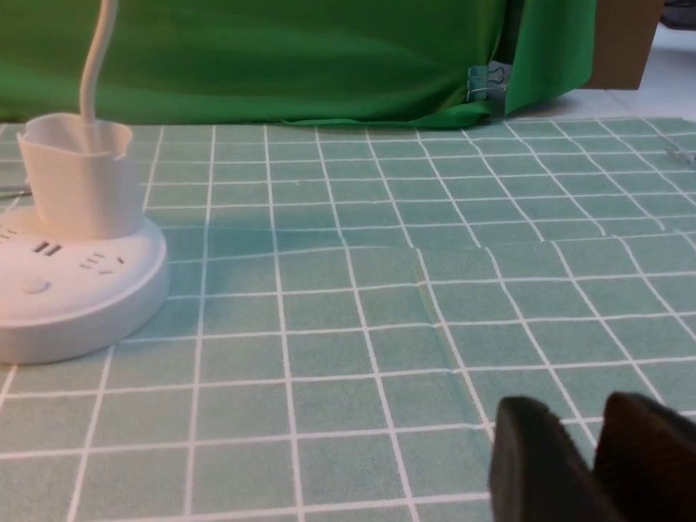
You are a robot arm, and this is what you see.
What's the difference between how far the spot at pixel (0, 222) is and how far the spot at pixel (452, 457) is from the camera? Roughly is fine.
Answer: 4 inches
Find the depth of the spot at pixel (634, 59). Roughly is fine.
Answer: 28 inches
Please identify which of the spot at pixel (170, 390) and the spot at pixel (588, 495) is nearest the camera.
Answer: The spot at pixel (588, 495)
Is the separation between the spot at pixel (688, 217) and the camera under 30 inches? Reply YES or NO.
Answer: YES
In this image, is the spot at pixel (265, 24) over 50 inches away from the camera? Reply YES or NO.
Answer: NO
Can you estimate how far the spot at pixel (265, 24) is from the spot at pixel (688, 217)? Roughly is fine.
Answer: 15 inches
